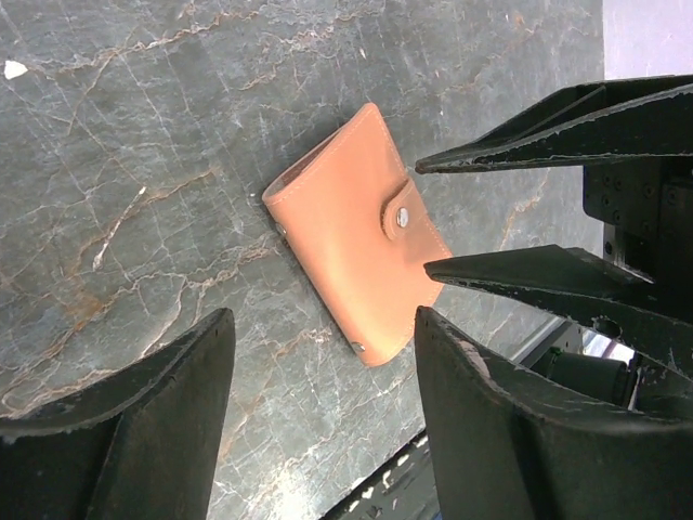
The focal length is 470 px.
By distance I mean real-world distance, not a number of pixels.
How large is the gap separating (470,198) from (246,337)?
0.671 feet

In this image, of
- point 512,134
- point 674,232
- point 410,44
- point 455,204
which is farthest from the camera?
point 455,204

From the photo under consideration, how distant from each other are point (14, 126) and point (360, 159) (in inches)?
5.09

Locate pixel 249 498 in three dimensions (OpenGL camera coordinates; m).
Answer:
(-0.042, -0.102, -0.198)

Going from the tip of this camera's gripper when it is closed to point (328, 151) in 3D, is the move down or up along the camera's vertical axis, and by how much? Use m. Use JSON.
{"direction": "up", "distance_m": 0.065}

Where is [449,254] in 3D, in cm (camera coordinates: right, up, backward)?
(5.8, 0.3, -26.5)

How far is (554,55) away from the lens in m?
0.449

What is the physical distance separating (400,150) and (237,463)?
0.183 metres

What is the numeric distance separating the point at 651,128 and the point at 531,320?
295mm

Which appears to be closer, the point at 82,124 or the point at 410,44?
the point at 82,124

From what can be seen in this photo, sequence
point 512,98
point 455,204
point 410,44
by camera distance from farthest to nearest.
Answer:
point 512,98, point 455,204, point 410,44

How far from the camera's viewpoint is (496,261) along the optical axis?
0.218 metres

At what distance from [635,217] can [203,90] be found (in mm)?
179

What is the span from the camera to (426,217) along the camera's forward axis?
25.1 centimetres

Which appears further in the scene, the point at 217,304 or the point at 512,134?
the point at 512,134

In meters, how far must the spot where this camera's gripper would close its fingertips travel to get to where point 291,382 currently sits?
0.077

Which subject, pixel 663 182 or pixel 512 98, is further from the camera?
pixel 512 98

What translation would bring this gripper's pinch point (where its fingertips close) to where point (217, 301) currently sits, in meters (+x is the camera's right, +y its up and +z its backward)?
(-0.044, 0.003, -0.034)

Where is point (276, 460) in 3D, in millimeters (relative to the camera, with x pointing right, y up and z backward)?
(-32, -90, -208)

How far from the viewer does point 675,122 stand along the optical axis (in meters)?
0.145

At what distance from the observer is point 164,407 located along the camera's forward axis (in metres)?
0.081

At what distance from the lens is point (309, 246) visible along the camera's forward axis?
0.198 m

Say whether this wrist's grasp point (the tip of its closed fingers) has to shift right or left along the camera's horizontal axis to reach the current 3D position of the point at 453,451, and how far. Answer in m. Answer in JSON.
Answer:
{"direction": "right", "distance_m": 0.030}

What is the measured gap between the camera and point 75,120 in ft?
0.469

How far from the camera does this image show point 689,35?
55.1 centimetres

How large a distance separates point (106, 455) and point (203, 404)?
0.045 m

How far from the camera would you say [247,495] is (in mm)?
197
